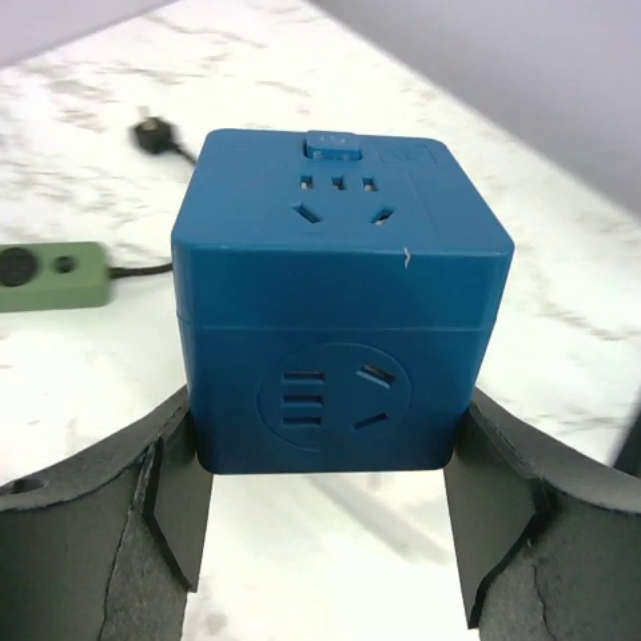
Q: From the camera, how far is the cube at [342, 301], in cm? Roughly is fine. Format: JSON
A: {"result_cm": 9}
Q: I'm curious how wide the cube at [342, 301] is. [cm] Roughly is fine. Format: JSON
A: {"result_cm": 6}
